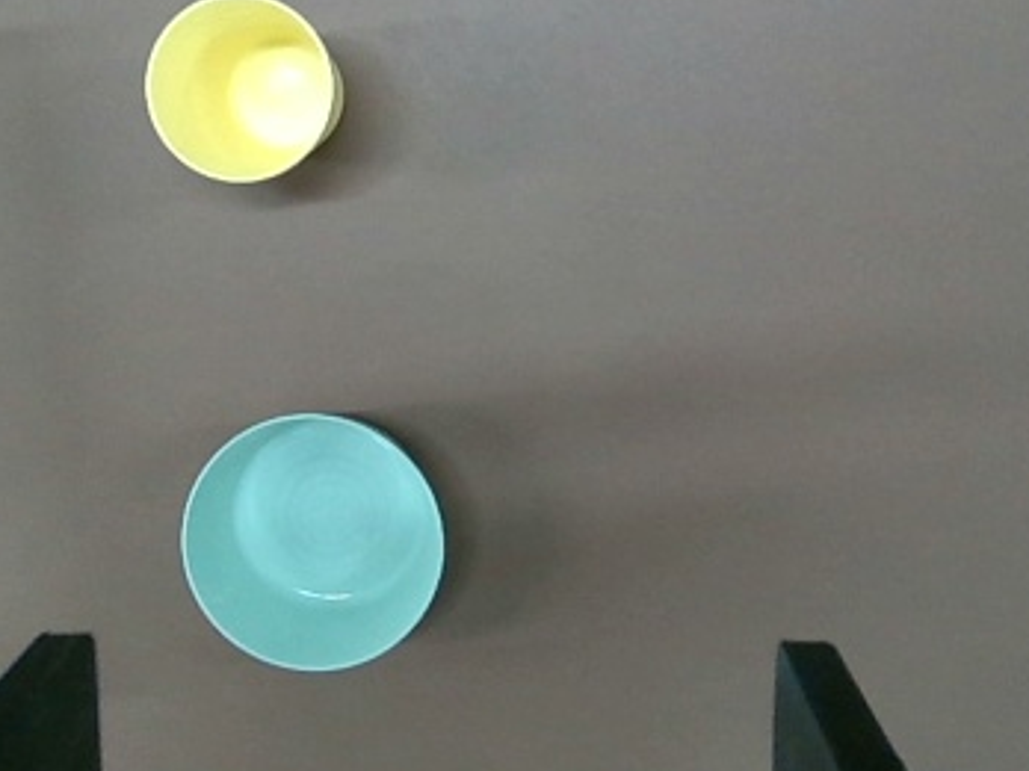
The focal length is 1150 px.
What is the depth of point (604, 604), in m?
0.56
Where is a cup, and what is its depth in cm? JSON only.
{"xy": [240, 78], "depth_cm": 52.1}
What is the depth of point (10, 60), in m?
0.55
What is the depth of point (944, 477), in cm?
55.3
